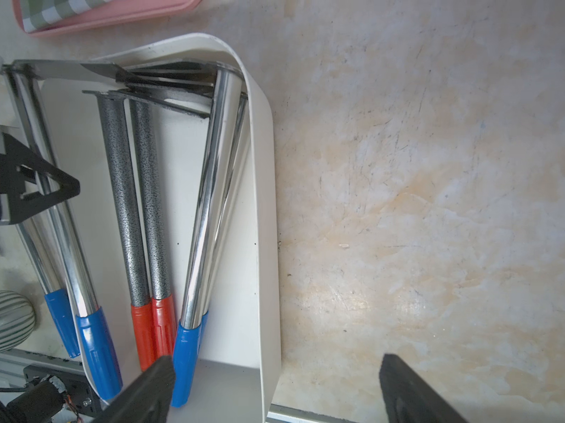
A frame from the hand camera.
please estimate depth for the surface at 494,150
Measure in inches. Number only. 7.9
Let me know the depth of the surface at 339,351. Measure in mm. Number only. 268
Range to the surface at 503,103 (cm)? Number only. 19.6
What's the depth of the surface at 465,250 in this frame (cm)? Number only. 21.7
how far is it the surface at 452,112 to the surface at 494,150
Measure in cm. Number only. 4.5
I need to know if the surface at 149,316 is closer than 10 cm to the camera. No.
